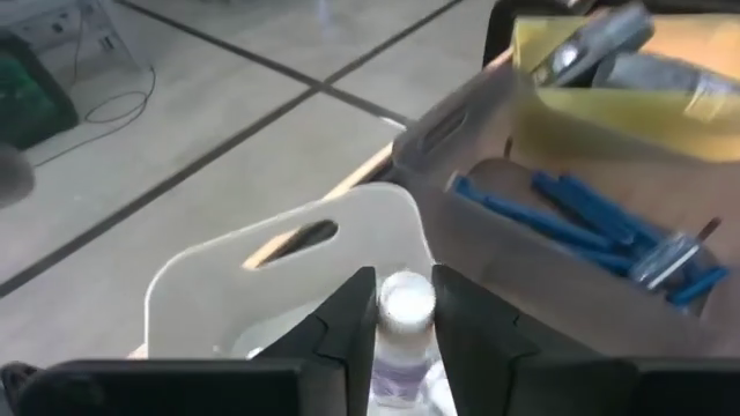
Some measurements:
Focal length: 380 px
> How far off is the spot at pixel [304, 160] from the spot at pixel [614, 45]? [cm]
Just about 149.9 centimeters.
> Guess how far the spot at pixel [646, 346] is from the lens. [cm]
Its depth is about 16.9 centimeters.
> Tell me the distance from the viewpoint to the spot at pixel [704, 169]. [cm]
About 22.7 centimeters from the camera.
